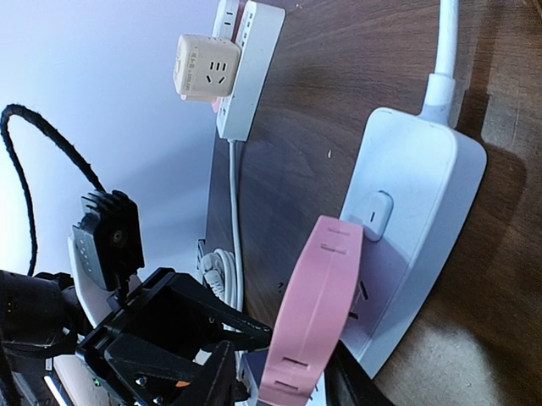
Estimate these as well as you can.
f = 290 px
How much distance separates the camera from point (508,64)?
~7.0cm
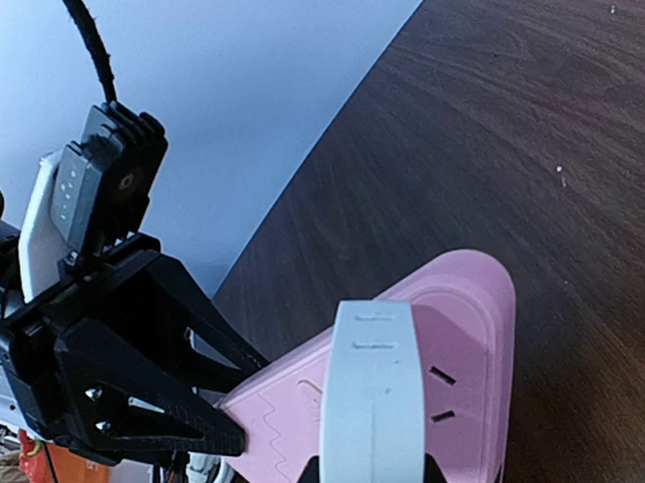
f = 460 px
How much distance separates the camera from point (111,396)?
~16.9cm
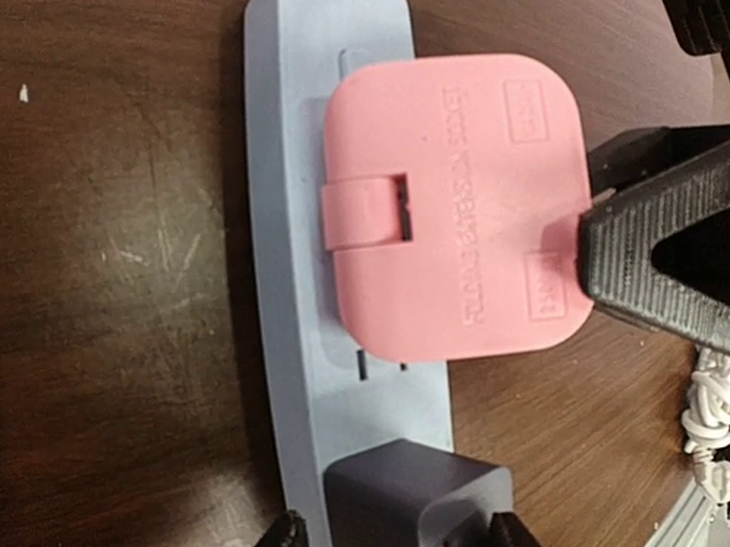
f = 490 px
How much distance separates the camera from point (456,390)?
~17.3cm
